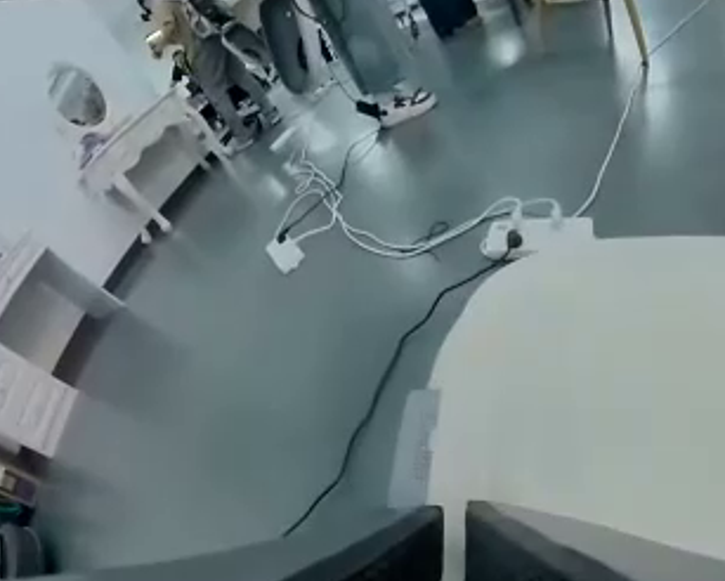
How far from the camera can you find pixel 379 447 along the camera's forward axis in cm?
61.2

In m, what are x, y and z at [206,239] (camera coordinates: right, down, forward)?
(-0.832, -0.272, 1.925)

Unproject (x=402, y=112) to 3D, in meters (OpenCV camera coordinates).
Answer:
(0.150, -0.789, 1.512)

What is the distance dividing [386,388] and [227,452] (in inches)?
17.69

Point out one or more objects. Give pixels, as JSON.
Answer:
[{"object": "lid", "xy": [723, 438]}]

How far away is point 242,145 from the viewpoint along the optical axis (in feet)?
10.183

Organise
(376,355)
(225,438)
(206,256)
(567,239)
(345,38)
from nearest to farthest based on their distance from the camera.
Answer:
1. (567,239)
2. (376,355)
3. (225,438)
4. (345,38)
5. (206,256)

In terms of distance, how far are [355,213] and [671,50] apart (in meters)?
1.390

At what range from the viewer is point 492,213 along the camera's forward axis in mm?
836

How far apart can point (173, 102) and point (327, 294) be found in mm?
2762

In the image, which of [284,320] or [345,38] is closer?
[284,320]

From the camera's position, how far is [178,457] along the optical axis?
36.69 inches

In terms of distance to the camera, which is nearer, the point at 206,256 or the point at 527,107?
the point at 527,107

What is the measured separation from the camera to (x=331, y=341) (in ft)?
2.821

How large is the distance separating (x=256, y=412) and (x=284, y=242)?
2.205 feet

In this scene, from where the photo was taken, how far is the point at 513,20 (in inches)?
77.00

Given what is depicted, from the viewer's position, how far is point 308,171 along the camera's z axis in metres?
1.734

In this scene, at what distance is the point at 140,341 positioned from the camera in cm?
161.5
